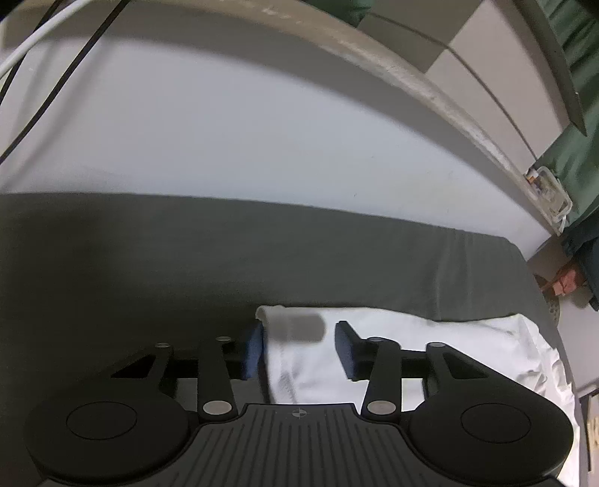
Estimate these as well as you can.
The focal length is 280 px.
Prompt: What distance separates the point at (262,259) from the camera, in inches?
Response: 6.7

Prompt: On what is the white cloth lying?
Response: On a dark grey surface

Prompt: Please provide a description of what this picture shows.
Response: A black two-part gripper is positioned near a piece of white cloth on a dark grey surface, with a pale, curved panel behind it and dark cables at the upper left.

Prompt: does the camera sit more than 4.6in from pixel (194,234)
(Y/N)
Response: Y

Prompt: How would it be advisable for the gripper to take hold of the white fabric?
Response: Pinch it gently by an edge

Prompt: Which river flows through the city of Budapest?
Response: The Danube flows through Budapest.

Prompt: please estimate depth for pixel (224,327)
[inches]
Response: 5.4

